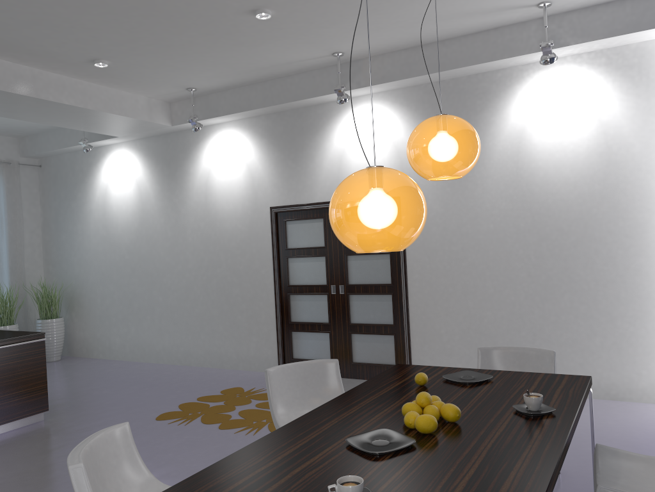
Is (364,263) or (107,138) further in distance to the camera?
(107,138)

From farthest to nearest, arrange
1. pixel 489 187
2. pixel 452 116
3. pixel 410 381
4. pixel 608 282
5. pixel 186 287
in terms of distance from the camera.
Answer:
pixel 186 287, pixel 489 187, pixel 608 282, pixel 410 381, pixel 452 116

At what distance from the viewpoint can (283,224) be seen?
6.95 meters

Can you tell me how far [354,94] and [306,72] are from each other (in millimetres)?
605

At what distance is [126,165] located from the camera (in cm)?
825

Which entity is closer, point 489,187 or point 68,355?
point 489,187

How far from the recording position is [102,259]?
8568 mm

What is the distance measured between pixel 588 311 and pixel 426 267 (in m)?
1.62

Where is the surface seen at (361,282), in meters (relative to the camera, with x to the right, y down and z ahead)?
(0.38, 0.41, 6.47)

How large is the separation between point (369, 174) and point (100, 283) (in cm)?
759

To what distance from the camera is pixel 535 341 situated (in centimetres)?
552

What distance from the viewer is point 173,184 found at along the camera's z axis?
7813mm

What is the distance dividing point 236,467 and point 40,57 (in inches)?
195

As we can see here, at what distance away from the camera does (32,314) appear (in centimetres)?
908

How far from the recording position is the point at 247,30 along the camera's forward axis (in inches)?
199

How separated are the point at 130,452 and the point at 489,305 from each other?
4059 millimetres

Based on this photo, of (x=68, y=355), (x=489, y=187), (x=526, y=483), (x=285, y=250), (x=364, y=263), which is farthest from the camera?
(x=68, y=355)

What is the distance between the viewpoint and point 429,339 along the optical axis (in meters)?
6.05

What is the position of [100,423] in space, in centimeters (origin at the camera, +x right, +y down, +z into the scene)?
(-212, 166, 531)

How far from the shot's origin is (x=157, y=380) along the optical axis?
7.00 m

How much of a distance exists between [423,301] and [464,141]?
143 inches

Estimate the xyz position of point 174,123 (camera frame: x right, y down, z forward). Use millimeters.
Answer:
(-1989, -1590, 7365)

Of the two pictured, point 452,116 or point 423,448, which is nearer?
point 423,448
